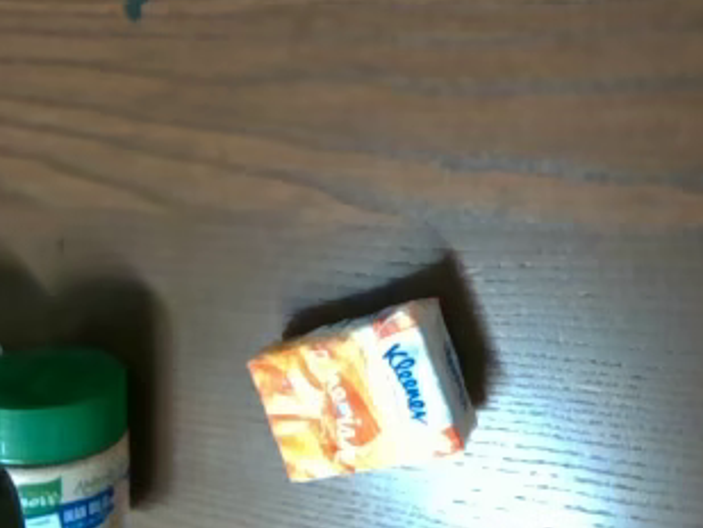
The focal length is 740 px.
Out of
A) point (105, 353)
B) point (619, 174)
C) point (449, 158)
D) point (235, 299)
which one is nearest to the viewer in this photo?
point (619, 174)

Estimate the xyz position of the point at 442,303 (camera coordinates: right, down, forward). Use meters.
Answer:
(0.034, 0.015, 0.272)

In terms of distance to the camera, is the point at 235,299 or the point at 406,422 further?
the point at 235,299

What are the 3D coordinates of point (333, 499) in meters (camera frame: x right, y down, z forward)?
(-0.007, 0.098, 0.309)

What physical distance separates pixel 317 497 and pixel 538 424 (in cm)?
10.2

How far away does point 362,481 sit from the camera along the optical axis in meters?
0.301

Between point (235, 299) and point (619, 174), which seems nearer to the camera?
point (619, 174)

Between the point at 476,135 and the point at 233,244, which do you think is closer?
the point at 476,135

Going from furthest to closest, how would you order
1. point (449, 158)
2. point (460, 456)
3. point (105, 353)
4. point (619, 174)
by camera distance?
1. point (105, 353)
2. point (460, 456)
3. point (449, 158)
4. point (619, 174)

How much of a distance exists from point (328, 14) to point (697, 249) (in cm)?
15.0

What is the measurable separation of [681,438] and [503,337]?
0.069m

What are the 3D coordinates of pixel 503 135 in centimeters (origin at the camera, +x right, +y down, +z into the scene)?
(5.2, -4.4, 25.0)

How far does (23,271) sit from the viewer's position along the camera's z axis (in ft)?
1.141

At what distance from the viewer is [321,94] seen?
273 mm

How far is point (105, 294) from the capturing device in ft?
1.090

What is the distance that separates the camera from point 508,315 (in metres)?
0.263

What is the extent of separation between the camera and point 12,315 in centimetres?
35.7

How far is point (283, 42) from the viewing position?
0.274 m

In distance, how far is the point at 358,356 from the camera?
255 mm

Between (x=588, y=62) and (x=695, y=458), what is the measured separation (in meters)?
0.139

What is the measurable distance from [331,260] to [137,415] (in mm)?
126

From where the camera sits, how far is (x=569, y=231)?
24.8cm

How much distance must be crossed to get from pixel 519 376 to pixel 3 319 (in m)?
0.246
